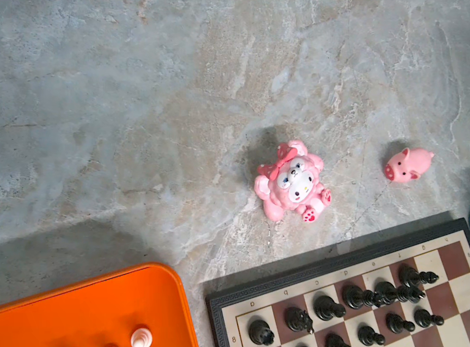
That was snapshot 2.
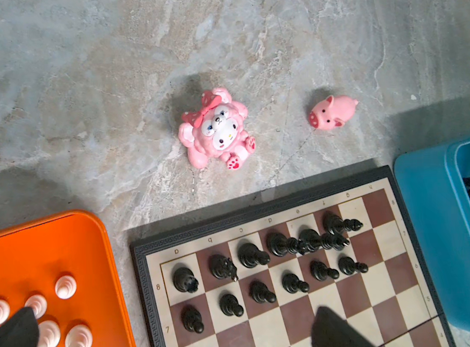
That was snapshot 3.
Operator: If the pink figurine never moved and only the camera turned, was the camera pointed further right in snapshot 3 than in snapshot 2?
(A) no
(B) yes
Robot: B
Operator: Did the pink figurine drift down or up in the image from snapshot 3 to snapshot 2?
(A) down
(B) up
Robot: A
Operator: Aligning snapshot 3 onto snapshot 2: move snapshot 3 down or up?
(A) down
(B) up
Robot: A
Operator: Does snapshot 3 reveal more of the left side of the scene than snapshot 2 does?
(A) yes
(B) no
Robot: B
